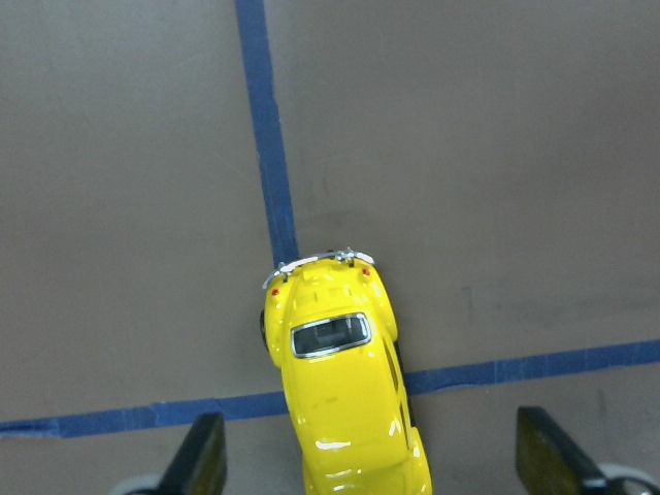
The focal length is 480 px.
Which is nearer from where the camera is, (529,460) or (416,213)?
(529,460)

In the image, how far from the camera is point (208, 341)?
0.627 feet

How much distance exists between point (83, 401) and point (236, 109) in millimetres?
134

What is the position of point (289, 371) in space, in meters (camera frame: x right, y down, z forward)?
(-0.016, 0.043, 0.161)

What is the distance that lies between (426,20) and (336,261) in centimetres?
9.3

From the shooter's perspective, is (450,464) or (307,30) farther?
(450,464)

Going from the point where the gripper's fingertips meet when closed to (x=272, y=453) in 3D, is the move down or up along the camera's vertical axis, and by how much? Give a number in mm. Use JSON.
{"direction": "down", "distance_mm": 27}

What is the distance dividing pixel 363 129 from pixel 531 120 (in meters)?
0.063

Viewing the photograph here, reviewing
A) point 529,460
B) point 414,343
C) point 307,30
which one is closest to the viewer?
point 529,460

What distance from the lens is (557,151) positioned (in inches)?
7.09

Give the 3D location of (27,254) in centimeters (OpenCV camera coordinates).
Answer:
(-12.0, 0.4, 18.5)

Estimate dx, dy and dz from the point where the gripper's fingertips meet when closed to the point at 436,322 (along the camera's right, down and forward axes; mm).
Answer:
(29, -29, 31)

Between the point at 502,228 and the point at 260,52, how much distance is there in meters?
0.113

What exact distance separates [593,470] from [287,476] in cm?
13.0

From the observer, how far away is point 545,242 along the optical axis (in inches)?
7.31

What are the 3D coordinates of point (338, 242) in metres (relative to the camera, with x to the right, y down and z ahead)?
(0.001, -0.001, 0.185)

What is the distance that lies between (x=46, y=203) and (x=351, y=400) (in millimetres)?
136

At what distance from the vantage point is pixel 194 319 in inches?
7.46

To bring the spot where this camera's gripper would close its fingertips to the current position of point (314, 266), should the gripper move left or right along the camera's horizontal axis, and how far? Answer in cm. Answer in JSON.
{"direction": "left", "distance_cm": 1.9}

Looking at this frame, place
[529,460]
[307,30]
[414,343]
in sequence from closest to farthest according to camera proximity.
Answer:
[529,460] < [307,30] < [414,343]

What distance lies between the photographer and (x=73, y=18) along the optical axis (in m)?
0.171

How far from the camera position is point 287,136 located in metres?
0.178

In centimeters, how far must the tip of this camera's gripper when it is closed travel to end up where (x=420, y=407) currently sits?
4.5

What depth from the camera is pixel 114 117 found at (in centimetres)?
17.6

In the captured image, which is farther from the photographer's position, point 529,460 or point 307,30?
point 307,30

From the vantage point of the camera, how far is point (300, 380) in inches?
6.25

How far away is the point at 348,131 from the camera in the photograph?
17.8cm
